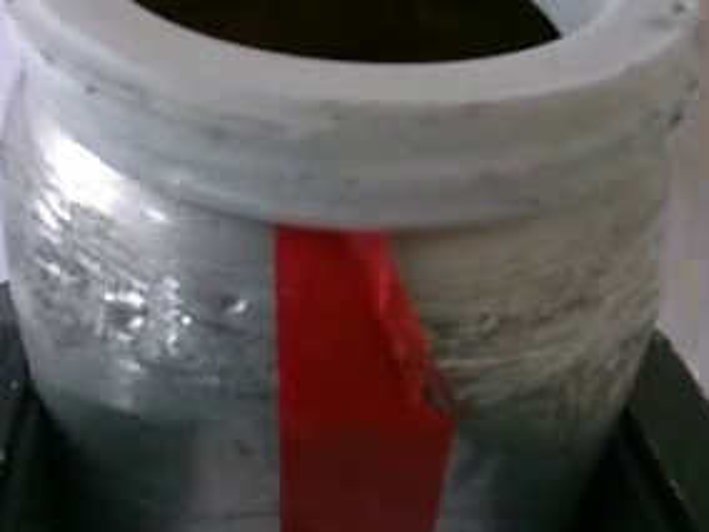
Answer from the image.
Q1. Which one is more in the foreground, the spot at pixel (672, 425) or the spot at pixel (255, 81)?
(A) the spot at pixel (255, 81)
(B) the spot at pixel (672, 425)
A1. (A) the spot at pixel (255, 81)

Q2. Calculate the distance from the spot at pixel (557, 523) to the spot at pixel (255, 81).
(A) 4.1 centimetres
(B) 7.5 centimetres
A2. (A) 4.1 centimetres

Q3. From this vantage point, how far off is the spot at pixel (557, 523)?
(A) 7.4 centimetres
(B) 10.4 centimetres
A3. (A) 7.4 centimetres

